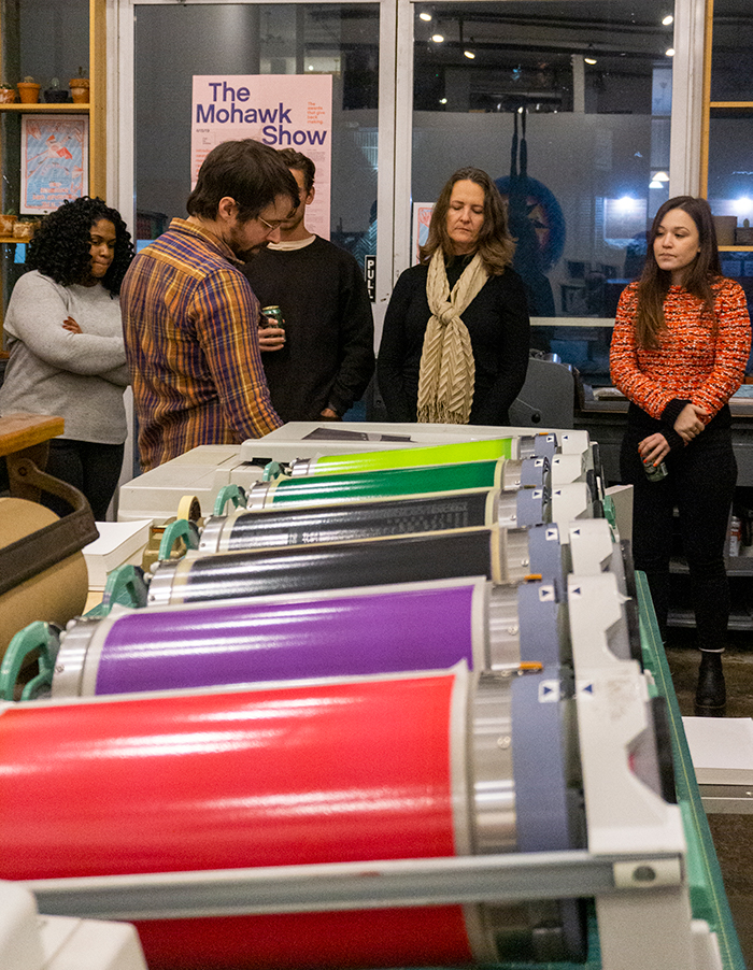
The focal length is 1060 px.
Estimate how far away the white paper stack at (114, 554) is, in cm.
146.0
